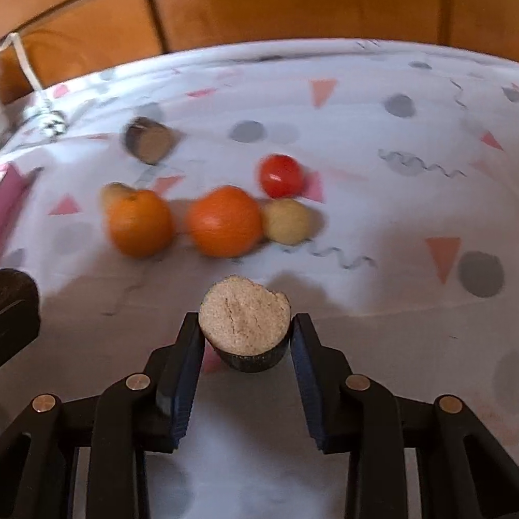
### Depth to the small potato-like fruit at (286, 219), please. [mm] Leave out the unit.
161

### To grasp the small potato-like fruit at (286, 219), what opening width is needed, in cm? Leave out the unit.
2.5

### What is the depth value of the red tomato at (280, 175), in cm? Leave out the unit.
18.7

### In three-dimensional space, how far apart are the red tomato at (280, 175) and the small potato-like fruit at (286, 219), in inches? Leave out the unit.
1.5

